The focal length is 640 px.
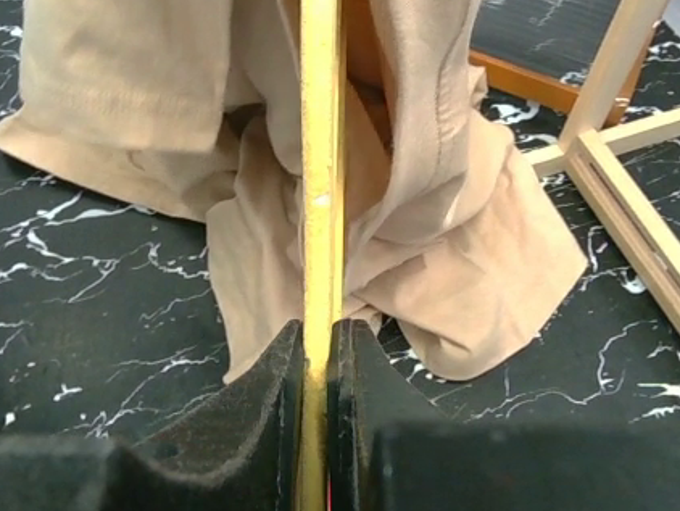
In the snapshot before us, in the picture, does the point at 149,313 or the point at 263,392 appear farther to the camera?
the point at 149,313

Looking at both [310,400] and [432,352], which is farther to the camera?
[432,352]

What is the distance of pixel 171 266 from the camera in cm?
43.6

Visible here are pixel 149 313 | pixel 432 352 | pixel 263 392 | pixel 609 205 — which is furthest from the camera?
pixel 609 205

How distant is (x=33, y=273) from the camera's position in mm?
433

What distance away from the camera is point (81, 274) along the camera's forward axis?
43.2 cm

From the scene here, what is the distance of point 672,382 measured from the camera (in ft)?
1.305

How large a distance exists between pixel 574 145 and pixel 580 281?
0.100m

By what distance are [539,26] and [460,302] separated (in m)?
0.319

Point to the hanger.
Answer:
(321, 108)

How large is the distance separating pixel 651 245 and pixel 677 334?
0.203 feet

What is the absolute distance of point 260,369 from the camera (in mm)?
113

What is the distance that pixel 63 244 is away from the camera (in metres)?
0.445

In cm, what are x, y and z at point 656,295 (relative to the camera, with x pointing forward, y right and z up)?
(42.1, 21.5, -2.7)

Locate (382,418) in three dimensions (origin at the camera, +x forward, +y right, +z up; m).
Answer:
(0.087, 0.006, -0.022)

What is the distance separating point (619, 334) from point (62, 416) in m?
0.357

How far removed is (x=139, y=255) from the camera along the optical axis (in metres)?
0.441

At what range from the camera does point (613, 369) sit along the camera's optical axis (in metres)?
0.402
